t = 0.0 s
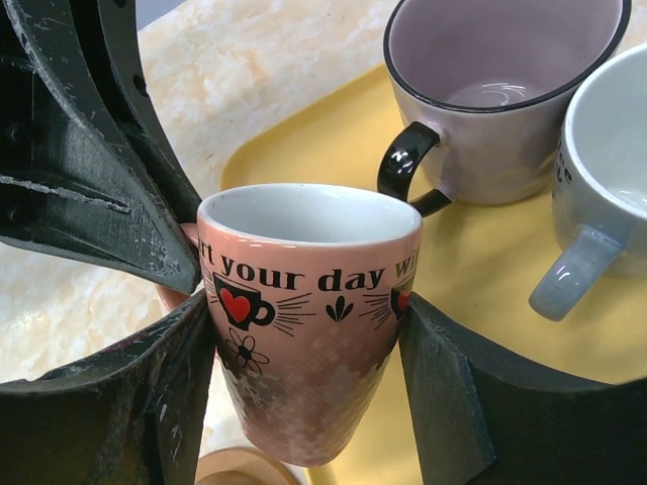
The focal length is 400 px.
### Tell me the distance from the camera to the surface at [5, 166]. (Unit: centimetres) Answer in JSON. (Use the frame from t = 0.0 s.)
{"value_cm": 13.6}

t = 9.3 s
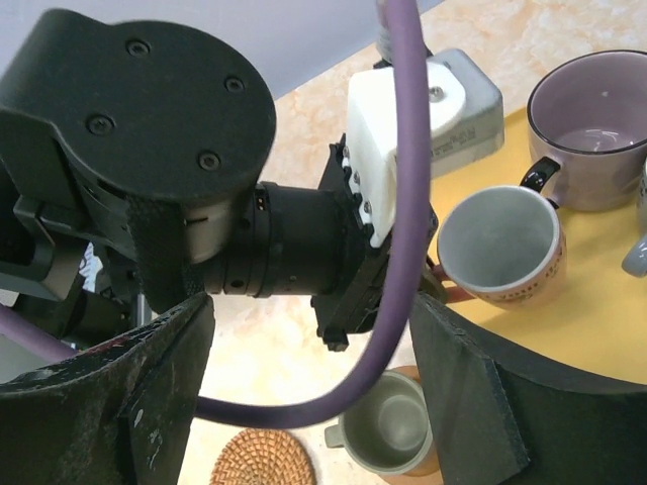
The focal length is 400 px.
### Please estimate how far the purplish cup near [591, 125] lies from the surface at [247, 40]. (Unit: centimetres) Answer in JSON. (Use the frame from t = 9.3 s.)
{"value_cm": 44.9}

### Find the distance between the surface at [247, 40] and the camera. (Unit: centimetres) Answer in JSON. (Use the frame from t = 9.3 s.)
{"value_cm": 55.8}

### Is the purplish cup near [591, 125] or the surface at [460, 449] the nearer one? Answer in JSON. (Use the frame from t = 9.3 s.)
{"value": "surface at [460, 449]"}

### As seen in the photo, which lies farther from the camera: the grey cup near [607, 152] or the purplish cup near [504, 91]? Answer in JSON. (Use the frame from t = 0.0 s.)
{"value": "purplish cup"}

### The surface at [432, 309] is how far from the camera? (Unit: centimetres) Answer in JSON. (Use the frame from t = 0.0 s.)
{"value_cm": 12.4}

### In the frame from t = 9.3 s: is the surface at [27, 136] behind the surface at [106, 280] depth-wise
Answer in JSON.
{"value": false}

